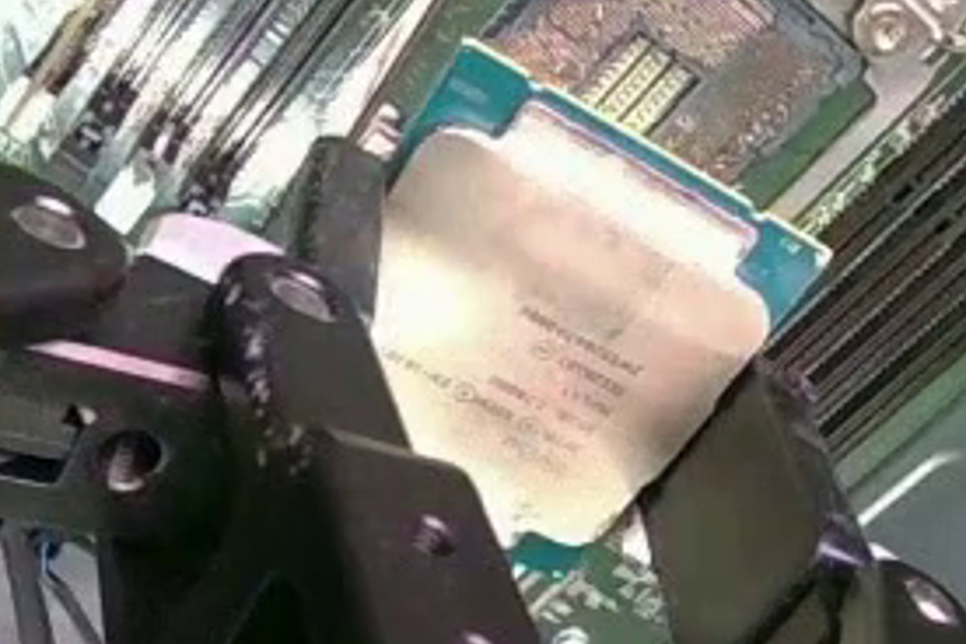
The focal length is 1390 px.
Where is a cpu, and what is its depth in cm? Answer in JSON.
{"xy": [579, 337], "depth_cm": 14.5}
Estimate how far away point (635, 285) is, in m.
0.141
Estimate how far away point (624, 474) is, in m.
0.155
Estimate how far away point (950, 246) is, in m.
0.249
